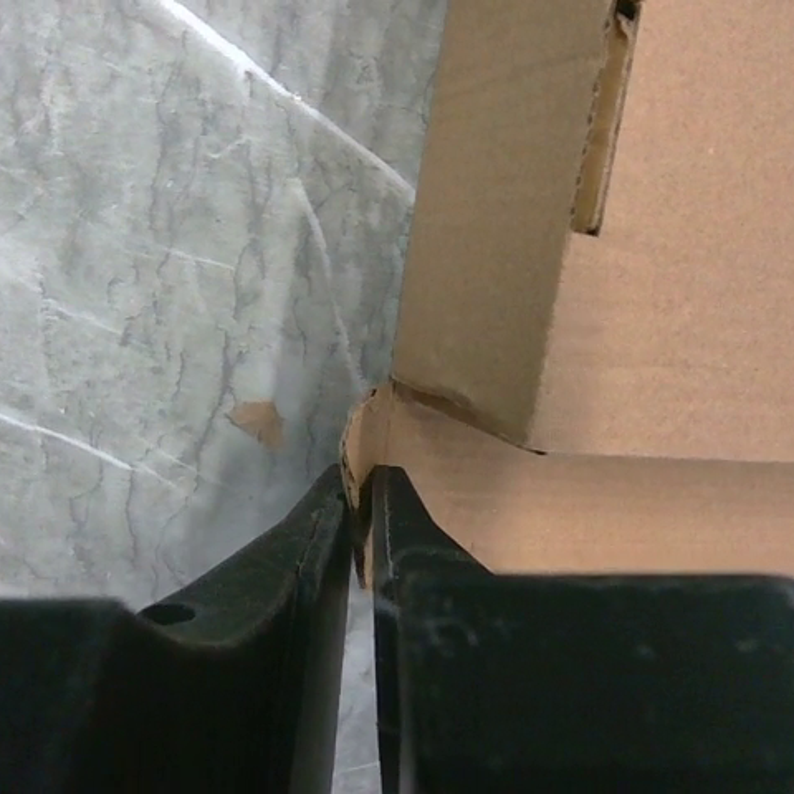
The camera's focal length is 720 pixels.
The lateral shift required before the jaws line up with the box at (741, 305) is 5.9 centimetres right.
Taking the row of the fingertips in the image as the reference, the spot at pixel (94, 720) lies below it.
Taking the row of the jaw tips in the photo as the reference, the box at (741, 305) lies above it.
